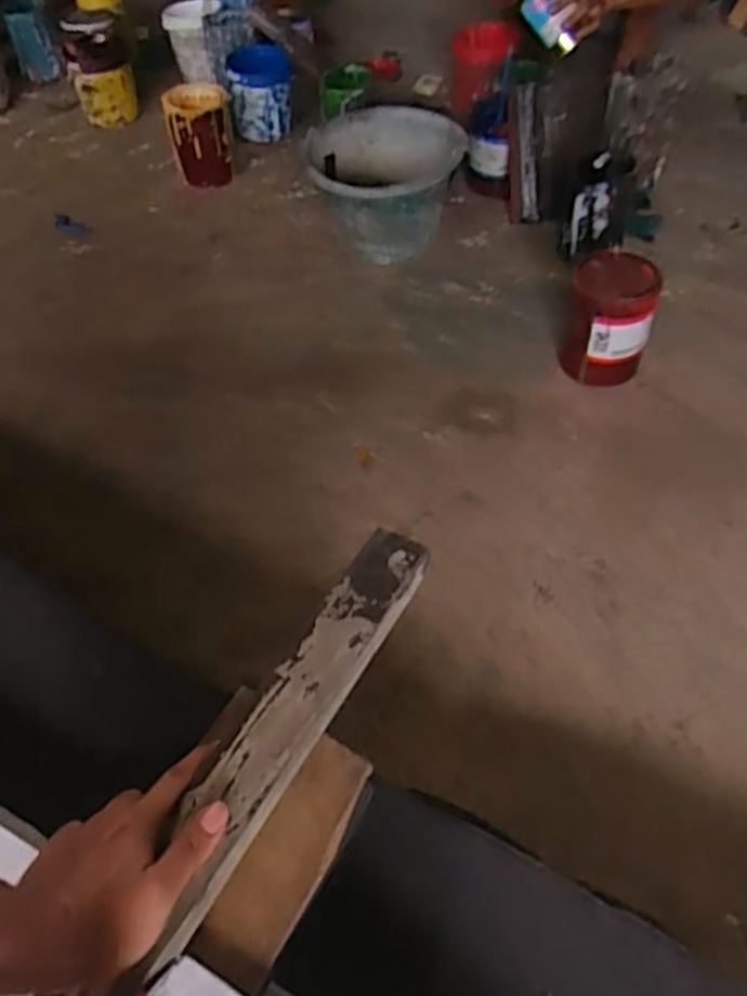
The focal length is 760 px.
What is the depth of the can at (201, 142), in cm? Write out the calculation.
Endpoints: (192, 83), (206, 188)
True span ≈ 18.4 cm
Span in pixels = sqrt((206 - 192)^2 + (188 - 83)^2) = 106 px
Depth = focal length * true span / span in pixels = 760 * 18.4 / 106 = 131.9 cm
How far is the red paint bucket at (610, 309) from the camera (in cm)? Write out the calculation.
Endpoints: (624, 250), (590, 386)
True span ≈ 18.4 cm
Span in pixels = sqrt((624 - 590)^2 + (386 - 250)^2) = 140 px
Depth = focal length * true span / span in pixels = 760 * 18.4 / 140 = 99.9 cm
